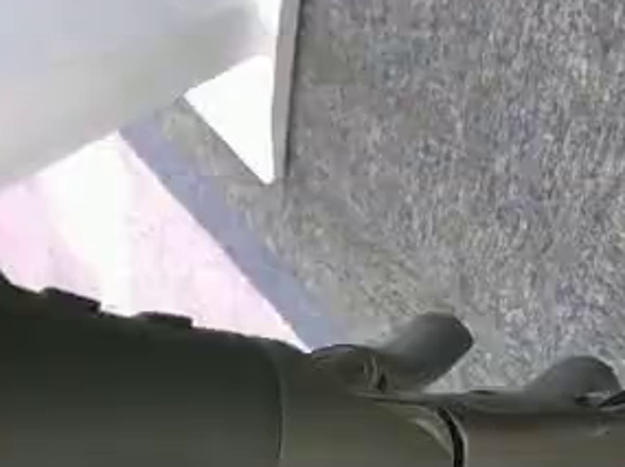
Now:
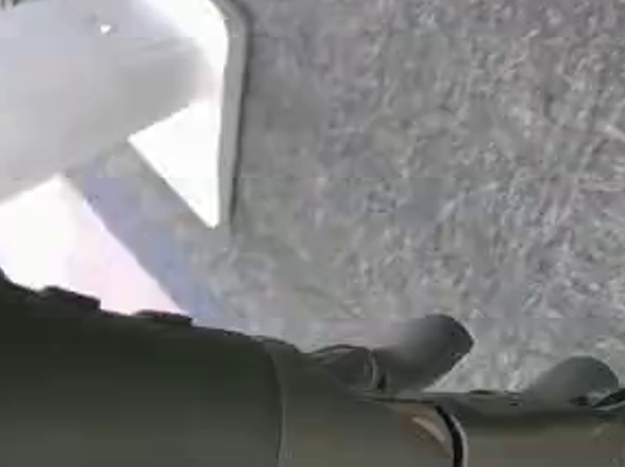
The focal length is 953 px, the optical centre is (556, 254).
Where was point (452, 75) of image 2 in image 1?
[507, 25]
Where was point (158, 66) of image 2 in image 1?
[211, 23]
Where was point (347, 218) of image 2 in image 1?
[401, 171]
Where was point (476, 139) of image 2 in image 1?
[531, 89]
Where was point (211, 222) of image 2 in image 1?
[266, 178]
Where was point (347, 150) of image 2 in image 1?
[401, 103]
